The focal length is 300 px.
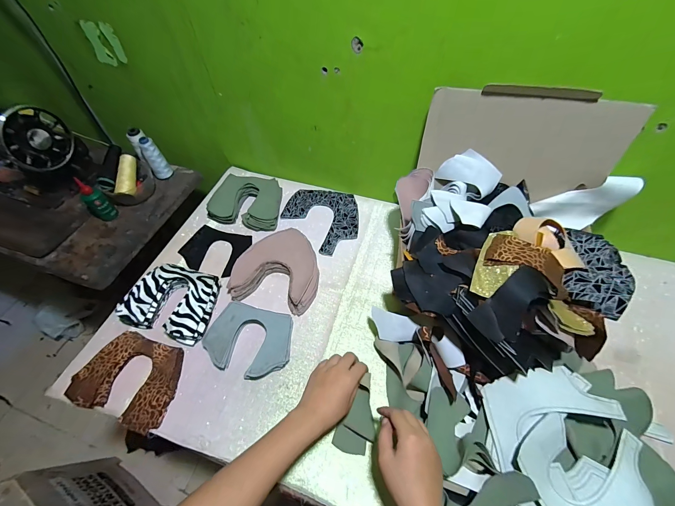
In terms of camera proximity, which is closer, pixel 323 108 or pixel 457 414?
pixel 457 414

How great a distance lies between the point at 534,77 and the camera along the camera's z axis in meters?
0.476

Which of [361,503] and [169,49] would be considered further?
[169,49]

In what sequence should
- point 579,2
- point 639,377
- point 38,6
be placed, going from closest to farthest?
1. point 579,2
2. point 639,377
3. point 38,6

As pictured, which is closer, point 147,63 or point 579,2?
point 579,2

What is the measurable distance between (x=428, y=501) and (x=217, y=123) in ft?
2.637

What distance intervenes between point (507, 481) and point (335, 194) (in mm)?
617

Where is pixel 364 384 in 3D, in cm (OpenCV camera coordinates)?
(4.3, 21.1, 48.0)

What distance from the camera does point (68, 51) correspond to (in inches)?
26.20

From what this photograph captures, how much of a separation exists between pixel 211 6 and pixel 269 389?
0.670m

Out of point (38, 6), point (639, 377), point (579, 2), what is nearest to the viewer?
point (579, 2)

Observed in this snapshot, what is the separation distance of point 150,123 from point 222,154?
19.7cm

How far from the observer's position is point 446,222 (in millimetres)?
537

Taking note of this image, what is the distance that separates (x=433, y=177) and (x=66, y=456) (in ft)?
4.964

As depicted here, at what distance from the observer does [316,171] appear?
2.439 feet

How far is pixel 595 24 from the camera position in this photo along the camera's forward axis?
1.350ft

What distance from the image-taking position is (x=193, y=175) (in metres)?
0.830

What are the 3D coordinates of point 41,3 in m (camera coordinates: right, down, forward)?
(-0.588, -0.496, 0.591)

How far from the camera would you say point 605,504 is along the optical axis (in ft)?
1.288

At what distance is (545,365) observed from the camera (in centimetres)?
45.1

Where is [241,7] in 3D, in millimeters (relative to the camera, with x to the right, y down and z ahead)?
(-163, -415, 503)

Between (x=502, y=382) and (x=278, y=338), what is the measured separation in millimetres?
373

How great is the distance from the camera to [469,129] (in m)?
0.515
